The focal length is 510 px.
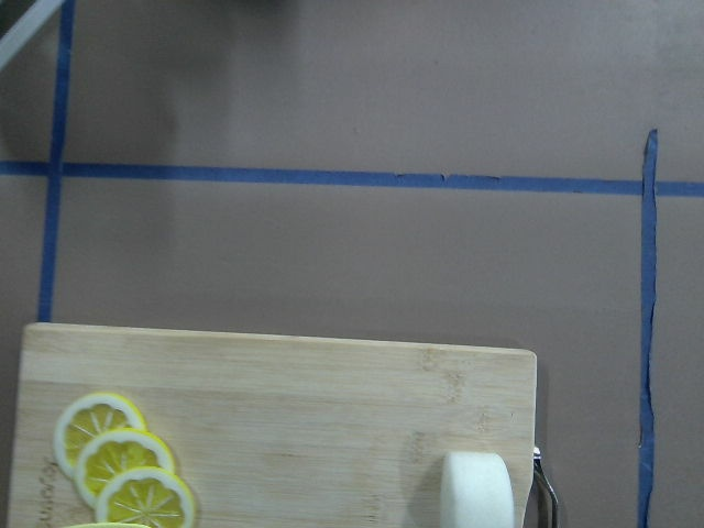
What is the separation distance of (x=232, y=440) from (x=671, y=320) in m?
0.29

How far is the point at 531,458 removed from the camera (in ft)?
1.03

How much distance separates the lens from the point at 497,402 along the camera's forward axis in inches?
12.51

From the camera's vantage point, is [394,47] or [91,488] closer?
[91,488]

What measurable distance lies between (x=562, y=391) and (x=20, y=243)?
1.241ft

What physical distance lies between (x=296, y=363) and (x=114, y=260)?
144mm

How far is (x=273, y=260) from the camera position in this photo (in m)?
0.34

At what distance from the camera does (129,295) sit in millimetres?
347

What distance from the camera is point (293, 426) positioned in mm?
322

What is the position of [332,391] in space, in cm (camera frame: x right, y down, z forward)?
(-1.2, 7.8, 32.3)

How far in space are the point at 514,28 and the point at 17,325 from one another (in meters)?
0.40

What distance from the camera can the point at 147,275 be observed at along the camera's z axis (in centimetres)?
34.7

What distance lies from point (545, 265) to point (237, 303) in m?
0.21

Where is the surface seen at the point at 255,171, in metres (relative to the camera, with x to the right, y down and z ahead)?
(-0.066, -0.065, 0.349)

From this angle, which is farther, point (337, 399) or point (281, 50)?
point (281, 50)

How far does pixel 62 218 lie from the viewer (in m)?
0.35

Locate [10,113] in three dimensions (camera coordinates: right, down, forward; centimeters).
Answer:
(-24.0, -10.8, 35.7)

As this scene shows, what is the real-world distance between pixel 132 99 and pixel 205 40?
2.57 inches

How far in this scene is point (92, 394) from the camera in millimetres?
325

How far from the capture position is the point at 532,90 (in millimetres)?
345

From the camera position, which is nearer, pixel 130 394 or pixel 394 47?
pixel 130 394
